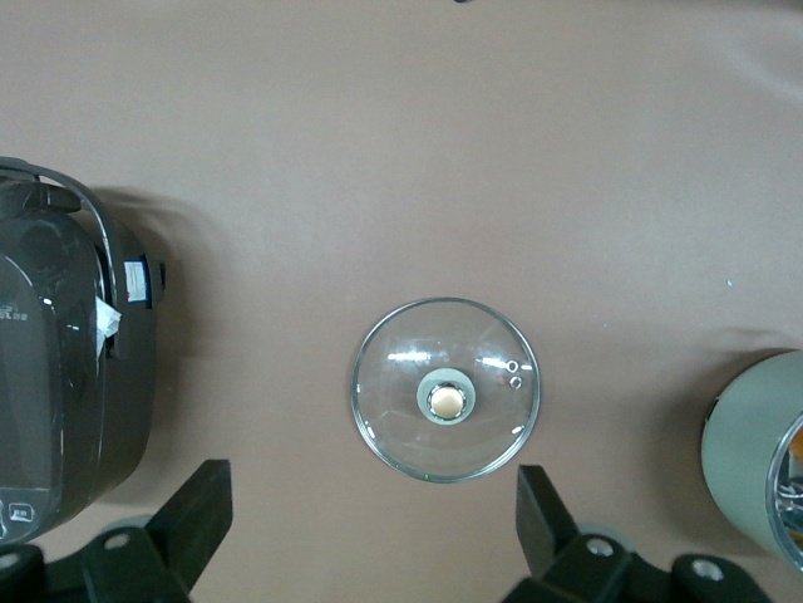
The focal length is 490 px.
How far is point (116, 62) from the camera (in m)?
0.616
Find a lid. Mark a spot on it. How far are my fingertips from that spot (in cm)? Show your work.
Where the fingertips would meet: at (374, 491), depth ≈ 16.4 cm
Lid: at (444, 390), depth ≈ 56.6 cm
Forward = object depth − fingertip depth = 56.6 − 16.4 = 40.2 cm
Right of the fingertips ≈ 5.6 cm
Down from the fingertips ≈ 3.4 cm
Distance = √(forward² + right² + down²) = √(40.2² + 5.6² + 3.4²) = 40.7 cm
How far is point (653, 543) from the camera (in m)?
0.629
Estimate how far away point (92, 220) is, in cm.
50.3
